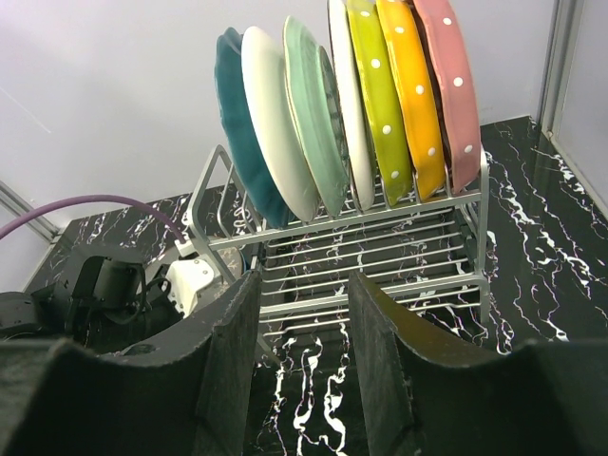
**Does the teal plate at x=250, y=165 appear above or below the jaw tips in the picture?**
Above

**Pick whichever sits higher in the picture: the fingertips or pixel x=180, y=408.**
The fingertips

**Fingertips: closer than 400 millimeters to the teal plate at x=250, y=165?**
Yes

